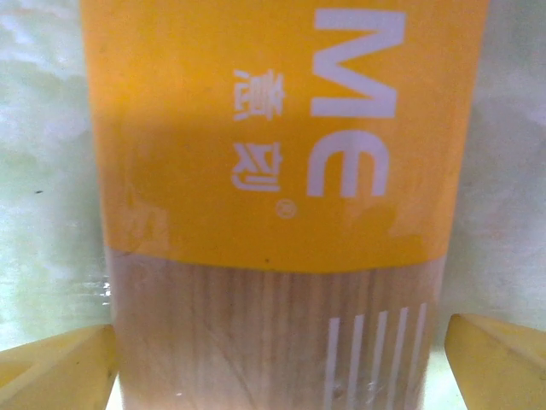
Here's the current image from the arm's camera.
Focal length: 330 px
Camera distance of point <124, 227>? Estimated at 7 cm.
If you measured straight from point <137, 245> to point <52, 263> with a ruler, what would you get? Straight line: 4 cm.
How far off is point <393, 286> from whoever took this picture? The camera is 7 cm from point <393, 286>.
Between point <393, 286> and point <44, 395>, what's the distance? About 7 cm.
Find the distance between point <124, 227> and point <411, 203>. Around 6 cm, point to point.
What's the range from the camera to point <52, 263>? Roughly 10 cm.
Let me know the depth of point <411, 203>. It's roughly 6 cm from the lens.
